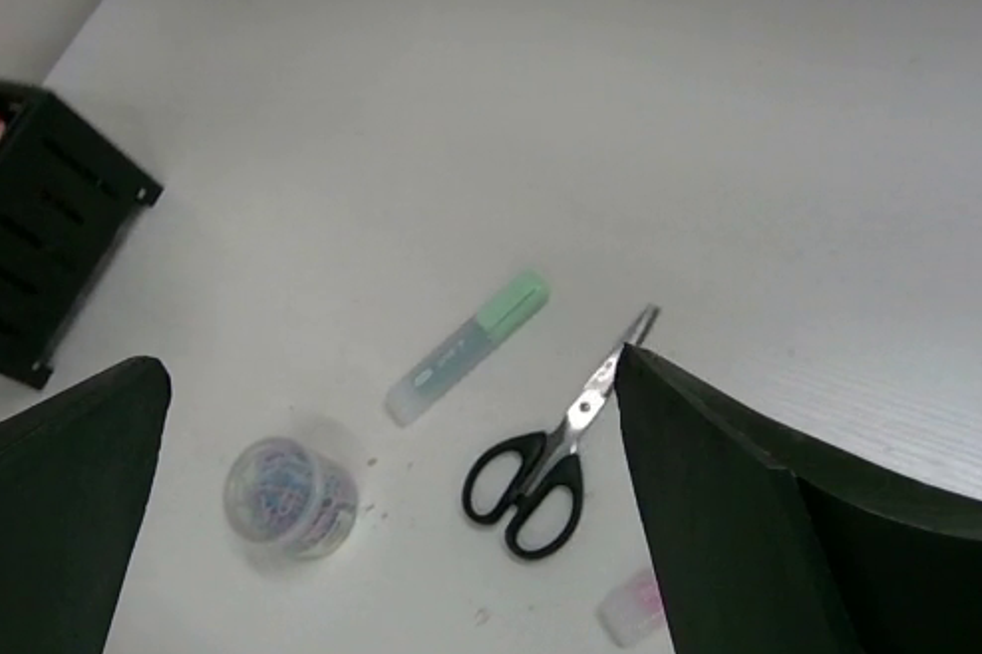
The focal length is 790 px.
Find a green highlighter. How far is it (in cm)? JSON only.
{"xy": [521, 301], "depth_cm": 46.7}
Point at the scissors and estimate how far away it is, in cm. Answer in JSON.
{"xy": [547, 452], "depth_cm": 42.7}
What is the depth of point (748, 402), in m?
0.404
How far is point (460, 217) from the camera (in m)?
0.524
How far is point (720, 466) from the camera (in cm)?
9.8
